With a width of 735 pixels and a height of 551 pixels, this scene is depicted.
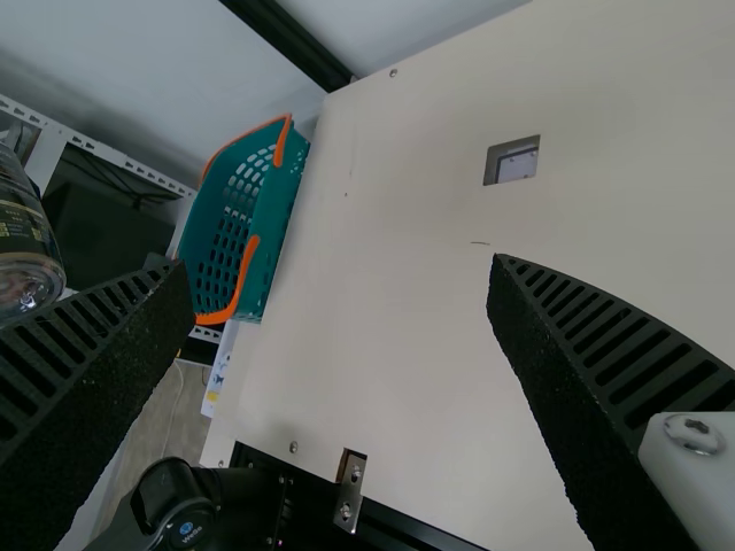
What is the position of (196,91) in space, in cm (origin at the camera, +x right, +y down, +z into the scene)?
(-37.7, -40.4, 98.5)

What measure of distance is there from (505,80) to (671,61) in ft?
0.572

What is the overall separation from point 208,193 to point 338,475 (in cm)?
63.6

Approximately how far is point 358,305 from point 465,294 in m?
0.156

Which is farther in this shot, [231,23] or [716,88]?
[231,23]

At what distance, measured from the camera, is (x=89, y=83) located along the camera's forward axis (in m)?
1.046

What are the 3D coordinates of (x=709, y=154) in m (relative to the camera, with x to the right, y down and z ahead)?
(0.277, -0.098, 0.362)

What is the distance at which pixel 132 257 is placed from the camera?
1214mm

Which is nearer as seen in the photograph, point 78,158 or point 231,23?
point 231,23

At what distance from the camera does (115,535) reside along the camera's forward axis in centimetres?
45.3

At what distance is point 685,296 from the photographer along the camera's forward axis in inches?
13.48

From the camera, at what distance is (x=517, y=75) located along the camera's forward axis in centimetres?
52.7

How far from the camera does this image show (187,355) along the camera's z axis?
1.555 metres

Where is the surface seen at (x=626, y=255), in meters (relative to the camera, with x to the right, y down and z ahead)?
(0.219, -0.017, 0.380)

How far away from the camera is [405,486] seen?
0.450m

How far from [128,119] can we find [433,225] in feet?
3.360

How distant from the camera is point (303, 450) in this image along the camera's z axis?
0.560 meters

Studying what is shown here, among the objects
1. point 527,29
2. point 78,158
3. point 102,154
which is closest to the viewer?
point 527,29

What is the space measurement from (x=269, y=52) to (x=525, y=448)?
770mm

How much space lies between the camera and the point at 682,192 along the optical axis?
0.366m

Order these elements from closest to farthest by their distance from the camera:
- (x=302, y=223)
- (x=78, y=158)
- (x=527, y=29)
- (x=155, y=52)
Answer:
(x=527, y=29) < (x=302, y=223) < (x=155, y=52) < (x=78, y=158)

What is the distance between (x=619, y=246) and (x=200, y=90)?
2.992 feet
